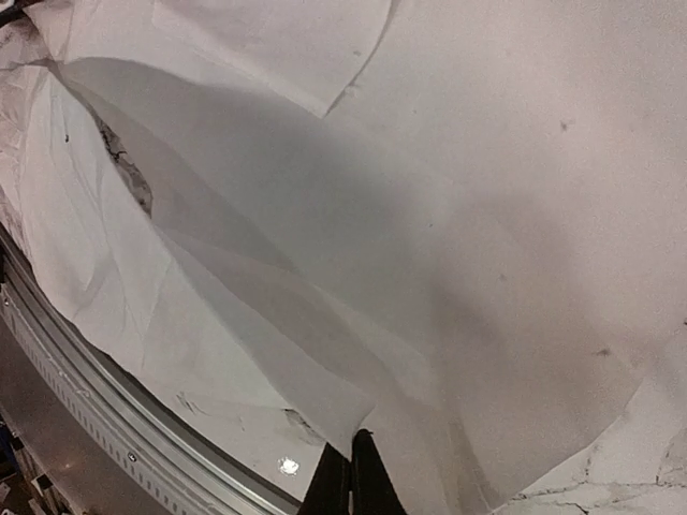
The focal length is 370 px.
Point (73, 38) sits 17.5 centimeters from the camera.
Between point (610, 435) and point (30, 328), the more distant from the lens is point (30, 328).
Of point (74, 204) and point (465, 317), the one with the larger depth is point (74, 204).
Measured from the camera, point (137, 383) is 23.2 centimeters away.
